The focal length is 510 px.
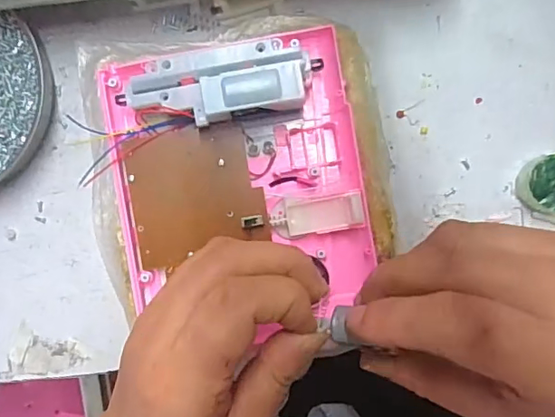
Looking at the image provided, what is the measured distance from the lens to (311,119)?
0.288 m

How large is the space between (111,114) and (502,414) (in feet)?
0.761

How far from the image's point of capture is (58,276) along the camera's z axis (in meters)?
0.325

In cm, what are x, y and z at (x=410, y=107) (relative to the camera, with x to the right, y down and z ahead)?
(8.0, -6.1, 31.7)

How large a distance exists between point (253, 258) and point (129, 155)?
0.116 m

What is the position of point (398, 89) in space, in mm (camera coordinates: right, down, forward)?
(73, -72, 318)

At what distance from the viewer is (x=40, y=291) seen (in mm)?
325

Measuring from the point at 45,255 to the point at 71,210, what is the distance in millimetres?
34

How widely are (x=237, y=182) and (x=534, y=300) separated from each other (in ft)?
0.532

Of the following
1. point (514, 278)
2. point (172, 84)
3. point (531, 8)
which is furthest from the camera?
point (531, 8)

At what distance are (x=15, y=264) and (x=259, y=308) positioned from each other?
8.45 inches

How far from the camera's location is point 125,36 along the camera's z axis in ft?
1.042

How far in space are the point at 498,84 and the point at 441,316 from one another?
202 mm

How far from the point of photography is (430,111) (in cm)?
31.7

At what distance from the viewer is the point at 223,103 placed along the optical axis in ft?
0.832

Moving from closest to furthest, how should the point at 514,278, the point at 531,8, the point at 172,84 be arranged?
1. the point at 514,278
2. the point at 172,84
3. the point at 531,8

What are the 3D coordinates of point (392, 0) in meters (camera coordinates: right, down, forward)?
(0.070, -0.127, 0.319)

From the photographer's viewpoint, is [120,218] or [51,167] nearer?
[120,218]

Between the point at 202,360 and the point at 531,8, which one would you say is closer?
the point at 202,360

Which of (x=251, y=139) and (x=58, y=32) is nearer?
(x=251, y=139)

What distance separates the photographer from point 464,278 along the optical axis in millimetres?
175

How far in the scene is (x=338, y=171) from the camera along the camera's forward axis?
29.0 centimetres

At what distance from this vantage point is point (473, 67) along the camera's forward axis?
0.316 m
